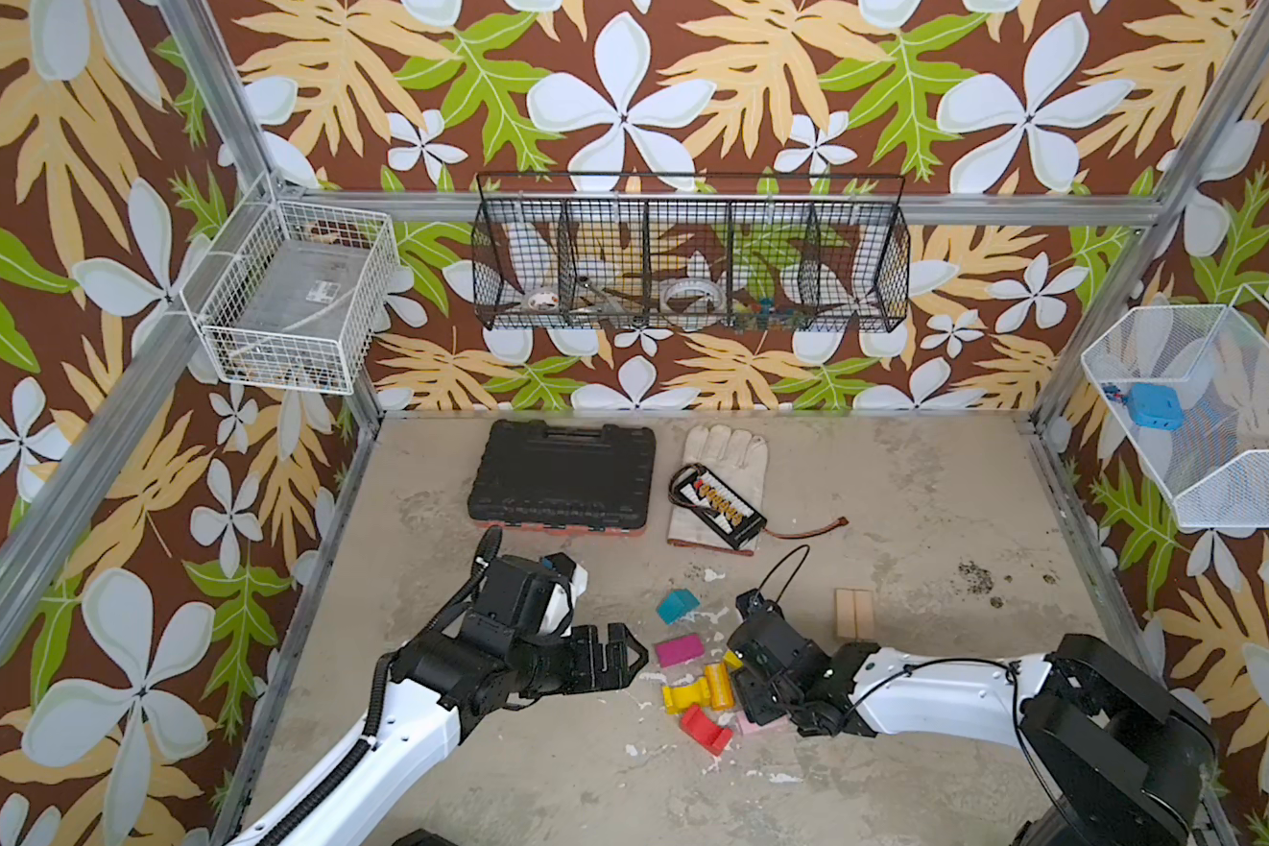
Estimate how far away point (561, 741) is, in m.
0.880
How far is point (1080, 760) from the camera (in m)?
0.453
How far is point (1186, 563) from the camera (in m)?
0.918
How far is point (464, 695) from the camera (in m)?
0.548
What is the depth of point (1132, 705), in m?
0.480
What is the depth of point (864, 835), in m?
0.811
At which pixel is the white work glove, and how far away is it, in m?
(738, 459), 1.151 m
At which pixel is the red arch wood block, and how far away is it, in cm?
(694, 721), 87.3 cm
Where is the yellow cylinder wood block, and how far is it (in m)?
(674, 697), 0.890 m
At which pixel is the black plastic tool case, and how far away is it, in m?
(538, 475), 1.091 m
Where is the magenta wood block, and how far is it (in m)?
(687, 647), 0.953 m
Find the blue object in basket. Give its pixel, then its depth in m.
(1158, 405), 0.874 m
